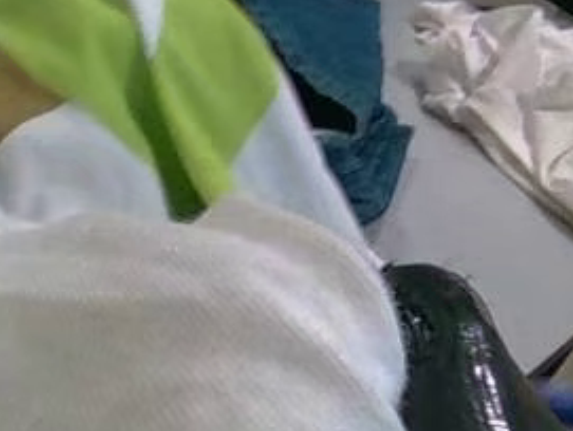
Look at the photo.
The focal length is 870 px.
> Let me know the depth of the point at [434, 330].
Roughly 7.2 cm from the viewpoint.
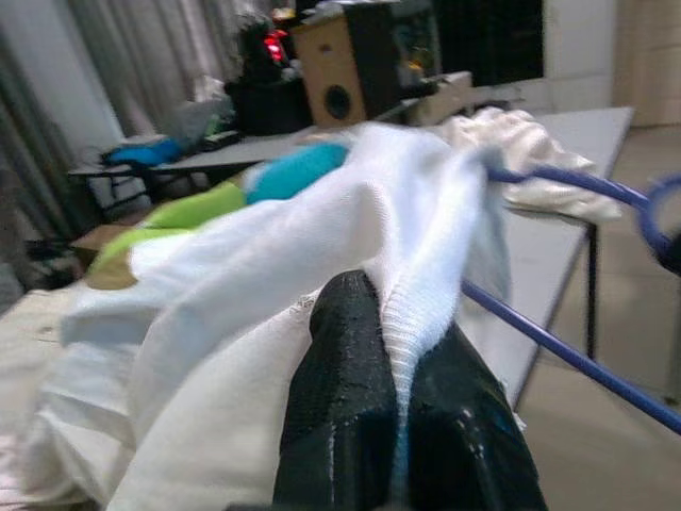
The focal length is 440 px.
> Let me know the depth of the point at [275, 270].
Roughly 12.1 cm from the viewpoint.
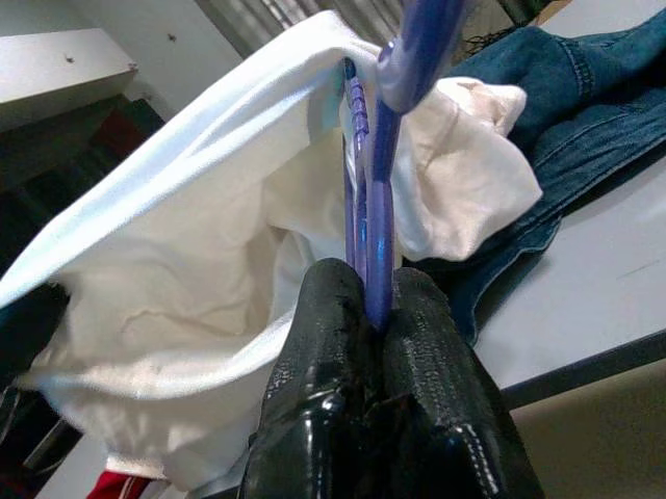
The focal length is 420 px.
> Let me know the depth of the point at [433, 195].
Roughly 22.4 cm from the viewpoint.
